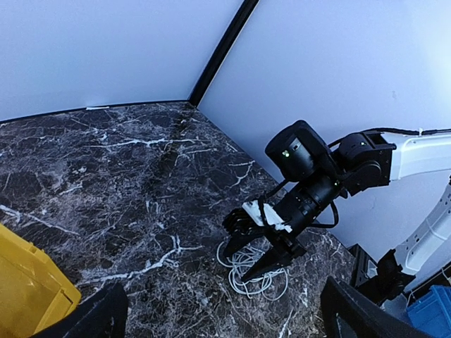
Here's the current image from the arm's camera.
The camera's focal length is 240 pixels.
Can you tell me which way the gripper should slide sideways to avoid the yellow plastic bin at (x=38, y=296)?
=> right
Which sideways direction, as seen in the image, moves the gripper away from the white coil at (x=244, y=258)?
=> left
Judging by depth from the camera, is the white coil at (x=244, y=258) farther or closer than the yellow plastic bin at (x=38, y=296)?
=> farther
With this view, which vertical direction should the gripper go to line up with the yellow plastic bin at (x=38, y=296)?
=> down
